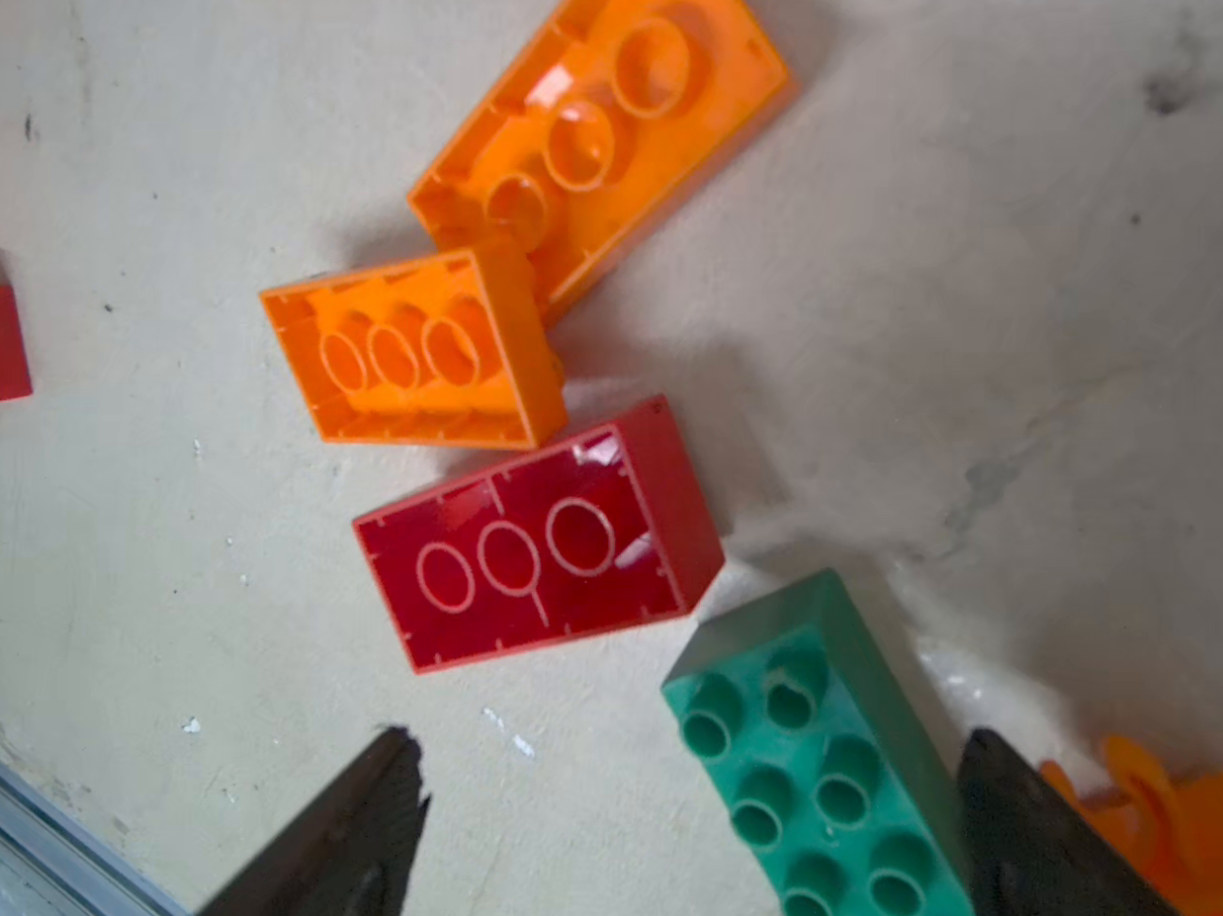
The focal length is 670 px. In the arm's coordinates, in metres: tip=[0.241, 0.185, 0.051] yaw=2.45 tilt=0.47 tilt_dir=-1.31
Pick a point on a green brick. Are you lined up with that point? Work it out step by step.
Green brick: at (827, 801)
Going straight down, the gripper lands at: (721, 704)
Gap right in the image ≈ 0.018 m
Gap up in the image ≈ -0.011 m
Image right, in the arm's axes = (cos(yaw), sin(yaw)) = (cos(2.45), sin(2.45)) = (-0.770, 0.638)
Image up, in the arm's axes = (-sin(yaw), cos(yaw)) = (-0.638, -0.770)
Move = gap right × image right + gap up × image up = 0.018 × (-0.770, 0.638) + (-0.011) × (-0.638, -0.770) = (-0.007, 0.020) m
New position = tip + move = (0.241, 0.185) + (-0.007, 0.020) = (0.234, 0.205) m
Length of the move = √((-0.007)² + 0.020²) = 0.021 m
Lined up (within 0.02 m)? 0.021 ≥ 0.02, so no
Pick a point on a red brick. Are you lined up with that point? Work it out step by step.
Red brick: at (537, 537)
Going straight down, the gripper lands at: (721, 704)
Gap right in the image ≈ -0.034 m
Gap up in the image ≈ 0.022 m
Image right, in the arm's axes = (cos(yaw), sin(yaw)) = (cos(2.45), sin(2.45)) = (-0.770, 0.638)
Image up, in the arm's axes = (-sin(yaw), cos(yaw)) = (-0.638, -0.770)
Move = gap right × image right + gap up × image up = -0.034 × (-0.770, 0.638) + 0.022 × (-0.638, -0.770) = (0.012, -0.039) m
New position = tip + move = (0.241, 0.185) + (0.012, -0.039) = (0.253, 0.146) m
Length of the move = √(0.012² + (-0.039)²) = 0.041 m
Lined up (within 0.02 m)? 0.041 ≥ 0.02, so no
